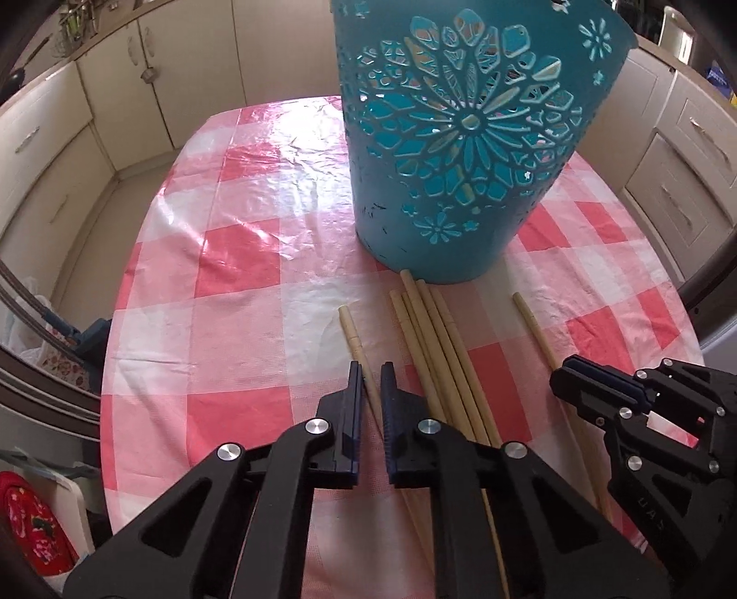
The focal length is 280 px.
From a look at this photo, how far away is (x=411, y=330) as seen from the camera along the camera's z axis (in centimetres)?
14.3

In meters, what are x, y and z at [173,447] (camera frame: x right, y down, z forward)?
(-0.094, 0.072, 0.101)

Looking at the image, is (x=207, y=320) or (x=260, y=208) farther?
(x=260, y=208)

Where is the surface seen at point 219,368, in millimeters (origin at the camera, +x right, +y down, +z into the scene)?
(-73, 35, 126)

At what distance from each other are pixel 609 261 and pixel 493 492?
230 millimetres

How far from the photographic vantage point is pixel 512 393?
12.7cm

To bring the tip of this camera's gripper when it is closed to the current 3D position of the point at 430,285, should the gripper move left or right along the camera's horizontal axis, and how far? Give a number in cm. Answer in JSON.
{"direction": "right", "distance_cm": 3.7}

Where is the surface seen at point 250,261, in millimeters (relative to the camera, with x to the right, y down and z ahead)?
(-70, -23, 161)

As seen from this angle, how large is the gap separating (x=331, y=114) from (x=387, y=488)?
1.102 feet

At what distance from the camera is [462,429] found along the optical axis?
0.11 m

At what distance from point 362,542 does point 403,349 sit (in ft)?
0.31

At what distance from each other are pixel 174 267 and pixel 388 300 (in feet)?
0.46

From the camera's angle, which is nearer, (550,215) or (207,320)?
(207,320)

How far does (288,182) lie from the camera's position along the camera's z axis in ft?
0.66

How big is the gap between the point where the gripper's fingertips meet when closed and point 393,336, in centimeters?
2.4

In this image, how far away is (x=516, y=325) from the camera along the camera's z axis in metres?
0.15

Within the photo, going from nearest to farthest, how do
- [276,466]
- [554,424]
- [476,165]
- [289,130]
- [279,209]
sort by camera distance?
[276,466], [476,165], [554,424], [279,209], [289,130]

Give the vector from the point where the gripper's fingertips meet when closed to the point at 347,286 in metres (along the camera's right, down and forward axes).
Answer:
(-0.010, -0.042, 0.025)

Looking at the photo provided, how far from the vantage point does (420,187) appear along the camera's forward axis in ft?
0.34

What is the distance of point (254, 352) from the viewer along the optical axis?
0.13 m

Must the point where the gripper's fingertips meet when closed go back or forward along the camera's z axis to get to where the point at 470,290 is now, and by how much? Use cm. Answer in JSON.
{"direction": "forward", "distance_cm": 2.8}

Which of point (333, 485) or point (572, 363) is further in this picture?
point (572, 363)

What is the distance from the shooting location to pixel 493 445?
0.363ft

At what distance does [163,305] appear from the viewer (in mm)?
140

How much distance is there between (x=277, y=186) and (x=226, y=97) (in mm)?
1005

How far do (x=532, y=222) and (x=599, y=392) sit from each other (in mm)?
146

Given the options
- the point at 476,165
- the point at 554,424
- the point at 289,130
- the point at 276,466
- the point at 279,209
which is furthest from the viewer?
the point at 289,130
